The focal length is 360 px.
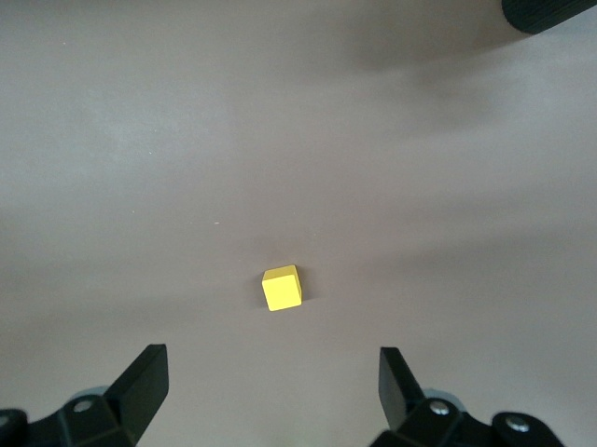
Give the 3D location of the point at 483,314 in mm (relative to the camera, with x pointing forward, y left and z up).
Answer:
(589, -300, -147)

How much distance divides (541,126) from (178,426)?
776mm

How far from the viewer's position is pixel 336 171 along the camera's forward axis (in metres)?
0.55

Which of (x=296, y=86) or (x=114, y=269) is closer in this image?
(x=296, y=86)

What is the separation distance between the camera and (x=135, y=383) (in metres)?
0.12

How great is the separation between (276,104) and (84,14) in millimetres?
298

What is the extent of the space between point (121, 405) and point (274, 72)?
0.49 meters

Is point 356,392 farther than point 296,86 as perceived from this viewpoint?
Yes

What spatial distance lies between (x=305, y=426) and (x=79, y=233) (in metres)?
0.51

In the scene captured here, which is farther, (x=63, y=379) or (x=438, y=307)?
(x=63, y=379)

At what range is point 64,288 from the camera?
1.941 ft

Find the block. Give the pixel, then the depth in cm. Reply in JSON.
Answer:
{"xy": [283, 290], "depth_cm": 52.9}

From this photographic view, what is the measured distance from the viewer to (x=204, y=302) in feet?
1.94

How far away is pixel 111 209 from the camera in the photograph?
1.848 ft

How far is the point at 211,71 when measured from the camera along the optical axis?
51.9 cm

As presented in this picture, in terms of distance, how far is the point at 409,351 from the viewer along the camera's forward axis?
606mm

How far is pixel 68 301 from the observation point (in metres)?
0.60

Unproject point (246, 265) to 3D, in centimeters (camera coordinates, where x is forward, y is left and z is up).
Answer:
(57.8, 8.6, -6.6)
